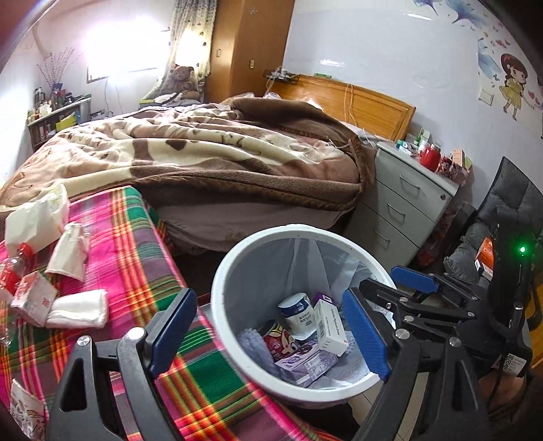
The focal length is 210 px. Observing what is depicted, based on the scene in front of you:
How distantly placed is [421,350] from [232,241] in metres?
0.519

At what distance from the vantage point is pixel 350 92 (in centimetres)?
108.5

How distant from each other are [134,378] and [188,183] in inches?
16.95

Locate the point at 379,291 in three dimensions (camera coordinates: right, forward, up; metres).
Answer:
(0.092, 0.151, -0.047)

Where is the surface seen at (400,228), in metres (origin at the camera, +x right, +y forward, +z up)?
(0.576, 0.784, 0.026)

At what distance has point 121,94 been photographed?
1509 mm

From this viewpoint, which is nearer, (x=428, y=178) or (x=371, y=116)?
(x=428, y=178)

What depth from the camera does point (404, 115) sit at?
853mm

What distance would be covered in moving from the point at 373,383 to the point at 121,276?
299mm

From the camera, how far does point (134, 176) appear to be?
44.0 centimetres

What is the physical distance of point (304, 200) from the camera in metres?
0.598

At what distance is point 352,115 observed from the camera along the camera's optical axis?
1.140 m

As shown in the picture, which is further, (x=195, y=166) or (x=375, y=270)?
(x=195, y=166)

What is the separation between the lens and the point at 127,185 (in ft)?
1.186

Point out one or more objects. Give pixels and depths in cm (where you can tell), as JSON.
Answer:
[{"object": "dark chair", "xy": [509, 189]}, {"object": "folded white wad", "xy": [78, 309]}, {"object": "red jar", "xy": [429, 158], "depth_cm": 59.9}, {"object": "plaid cloth", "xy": [129, 258], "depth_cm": 22.1}, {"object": "white waste bin", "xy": [224, 271], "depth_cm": 23.0}, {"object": "small carton", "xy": [32, 297]}]

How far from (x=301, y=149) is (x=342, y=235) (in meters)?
0.528

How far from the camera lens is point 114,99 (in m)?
1.499

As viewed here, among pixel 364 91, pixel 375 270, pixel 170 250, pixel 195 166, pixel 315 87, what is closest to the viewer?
pixel 375 270
